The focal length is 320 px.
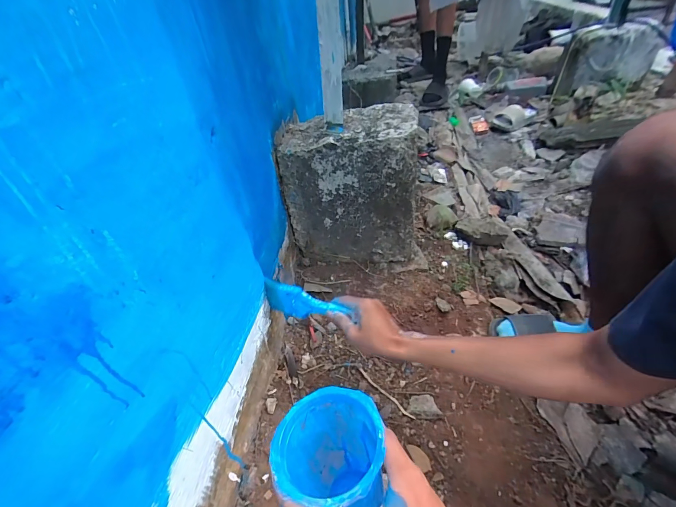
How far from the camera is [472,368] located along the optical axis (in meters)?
0.416

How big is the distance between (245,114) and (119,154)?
0.301 metres

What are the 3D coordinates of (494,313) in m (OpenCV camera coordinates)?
(0.367, 0.142, 0.752)

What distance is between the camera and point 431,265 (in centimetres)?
81.7

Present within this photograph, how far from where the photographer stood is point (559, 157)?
3.868ft

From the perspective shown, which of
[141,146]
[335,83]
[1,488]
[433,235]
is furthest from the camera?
[433,235]

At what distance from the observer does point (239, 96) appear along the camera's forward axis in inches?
20.19

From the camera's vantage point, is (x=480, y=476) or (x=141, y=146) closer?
(x=141, y=146)

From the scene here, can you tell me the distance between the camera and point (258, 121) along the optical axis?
57.7 cm

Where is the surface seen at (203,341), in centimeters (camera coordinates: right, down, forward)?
(-17.0, 11.1, 40.4)

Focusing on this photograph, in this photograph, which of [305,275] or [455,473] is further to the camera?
[305,275]

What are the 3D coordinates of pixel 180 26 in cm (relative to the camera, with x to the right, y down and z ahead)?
(-17.6, -25.4, 35.9)

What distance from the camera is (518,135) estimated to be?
131.6 cm

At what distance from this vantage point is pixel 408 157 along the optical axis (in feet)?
1.991

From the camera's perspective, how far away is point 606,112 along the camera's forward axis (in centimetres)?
140.6

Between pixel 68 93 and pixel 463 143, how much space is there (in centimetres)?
132.9

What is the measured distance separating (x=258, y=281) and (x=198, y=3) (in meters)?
0.397

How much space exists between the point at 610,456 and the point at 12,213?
0.837 m

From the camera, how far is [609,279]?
17.96 inches

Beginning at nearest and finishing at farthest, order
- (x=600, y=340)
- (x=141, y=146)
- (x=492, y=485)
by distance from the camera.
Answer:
(x=141, y=146) < (x=600, y=340) < (x=492, y=485)

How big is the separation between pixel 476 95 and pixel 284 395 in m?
1.807

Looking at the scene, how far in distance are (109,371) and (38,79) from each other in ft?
0.719
